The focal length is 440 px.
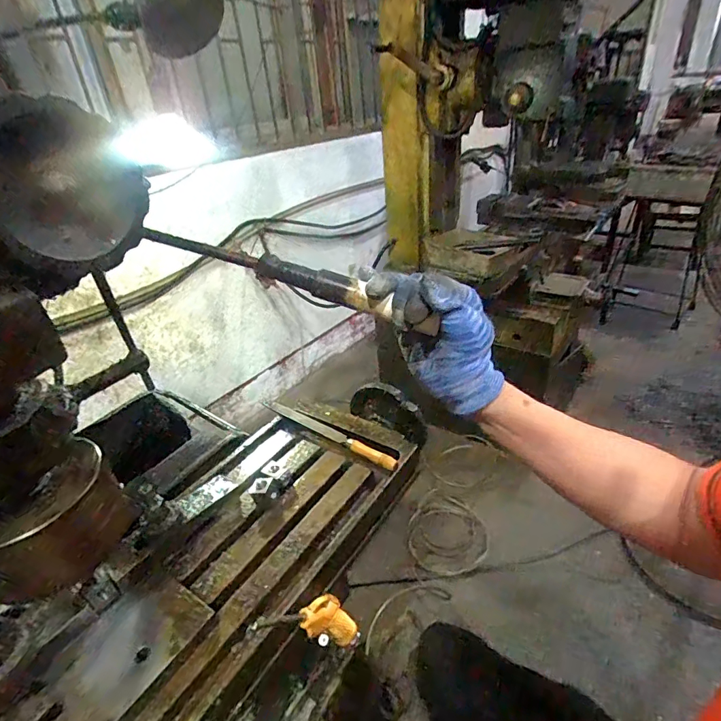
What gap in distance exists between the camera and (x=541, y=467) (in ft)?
1.23

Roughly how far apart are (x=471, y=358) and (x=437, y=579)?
4.204 feet

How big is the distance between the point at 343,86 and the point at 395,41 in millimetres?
875

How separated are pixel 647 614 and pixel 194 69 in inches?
87.58

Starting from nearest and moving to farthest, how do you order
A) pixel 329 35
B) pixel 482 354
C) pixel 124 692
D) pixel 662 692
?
pixel 482 354, pixel 124 692, pixel 662 692, pixel 329 35

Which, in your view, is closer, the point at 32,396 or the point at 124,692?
the point at 32,396

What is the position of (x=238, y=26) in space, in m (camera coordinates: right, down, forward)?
(-0.424, -1.162, 1.531)

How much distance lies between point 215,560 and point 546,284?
1394 mm

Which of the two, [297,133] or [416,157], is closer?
[416,157]

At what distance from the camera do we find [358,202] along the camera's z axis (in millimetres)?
2424

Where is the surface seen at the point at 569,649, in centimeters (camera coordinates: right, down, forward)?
(59.4, 82.0, 125.1)

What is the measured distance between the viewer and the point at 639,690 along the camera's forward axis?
114.8 cm

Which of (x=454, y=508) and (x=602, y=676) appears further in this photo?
(x=454, y=508)

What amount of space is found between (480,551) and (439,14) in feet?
5.07

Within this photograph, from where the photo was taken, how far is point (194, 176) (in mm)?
1851

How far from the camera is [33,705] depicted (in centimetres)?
41.3

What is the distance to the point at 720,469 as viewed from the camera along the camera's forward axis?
32.3 centimetres

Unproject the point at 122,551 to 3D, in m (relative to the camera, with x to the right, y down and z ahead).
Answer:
(-0.257, 0.206, 0.475)

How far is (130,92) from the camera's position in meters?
1.47

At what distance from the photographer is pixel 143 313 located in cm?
162.2

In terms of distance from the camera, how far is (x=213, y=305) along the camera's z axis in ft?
5.87

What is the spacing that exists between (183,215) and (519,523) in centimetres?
181.2

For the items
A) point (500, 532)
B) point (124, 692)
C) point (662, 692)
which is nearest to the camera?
point (124, 692)
